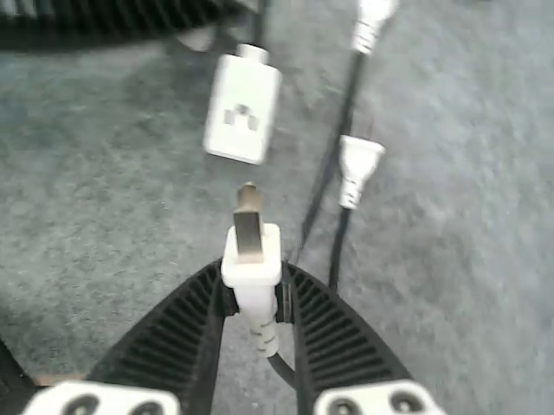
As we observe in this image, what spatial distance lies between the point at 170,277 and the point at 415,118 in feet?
0.549

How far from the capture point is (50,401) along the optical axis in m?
0.064

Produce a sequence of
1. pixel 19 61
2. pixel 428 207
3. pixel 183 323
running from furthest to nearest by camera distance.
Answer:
pixel 428 207, pixel 19 61, pixel 183 323

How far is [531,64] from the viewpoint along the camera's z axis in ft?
0.803

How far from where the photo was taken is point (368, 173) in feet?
0.748

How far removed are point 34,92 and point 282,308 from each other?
17.3 centimetres

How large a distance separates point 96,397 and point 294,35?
0.198 meters

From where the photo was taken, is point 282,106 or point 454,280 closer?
point 282,106

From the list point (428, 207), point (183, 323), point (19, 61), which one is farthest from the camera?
point (428, 207)

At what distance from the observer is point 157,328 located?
3.39 inches

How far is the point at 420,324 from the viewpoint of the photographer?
0.805ft

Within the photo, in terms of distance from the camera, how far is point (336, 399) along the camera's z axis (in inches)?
2.78

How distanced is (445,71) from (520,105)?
0.056 m

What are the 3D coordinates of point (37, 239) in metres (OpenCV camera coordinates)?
(-0.126, 0.016, 0.200)

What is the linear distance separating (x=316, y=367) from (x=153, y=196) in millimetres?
153

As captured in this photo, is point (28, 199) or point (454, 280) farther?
point (454, 280)

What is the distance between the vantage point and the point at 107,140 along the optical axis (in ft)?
0.660

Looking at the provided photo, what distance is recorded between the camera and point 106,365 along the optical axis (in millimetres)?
74

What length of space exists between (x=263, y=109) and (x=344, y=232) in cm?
8.6

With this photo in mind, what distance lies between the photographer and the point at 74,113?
19.7cm

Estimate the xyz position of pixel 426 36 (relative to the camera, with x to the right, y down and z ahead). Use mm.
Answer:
(82, -100, 229)

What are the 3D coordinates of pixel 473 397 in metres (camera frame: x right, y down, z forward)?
(0.124, 0.125, 0.258)

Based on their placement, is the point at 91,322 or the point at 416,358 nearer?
the point at 91,322
